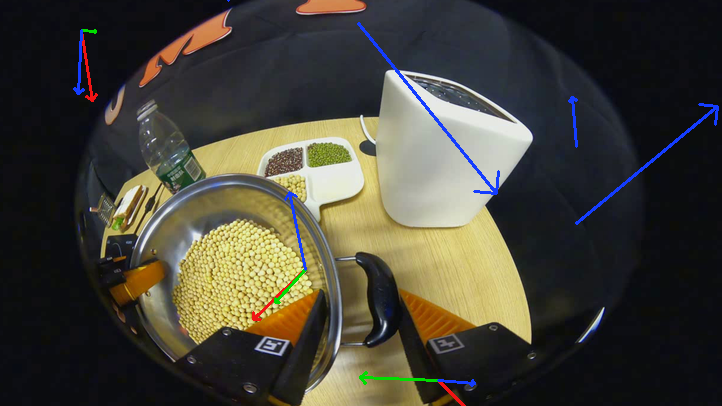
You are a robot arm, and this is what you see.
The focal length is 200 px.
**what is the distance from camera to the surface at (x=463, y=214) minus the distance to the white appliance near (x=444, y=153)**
about 58 mm

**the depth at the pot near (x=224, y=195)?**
about 169 mm

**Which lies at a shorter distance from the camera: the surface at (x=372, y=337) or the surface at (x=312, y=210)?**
the surface at (x=372, y=337)

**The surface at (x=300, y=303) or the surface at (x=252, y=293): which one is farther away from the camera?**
the surface at (x=252, y=293)

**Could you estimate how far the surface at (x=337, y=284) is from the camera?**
about 109 mm

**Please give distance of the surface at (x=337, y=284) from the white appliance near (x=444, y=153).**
about 127 mm

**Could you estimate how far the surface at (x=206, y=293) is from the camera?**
about 138 mm

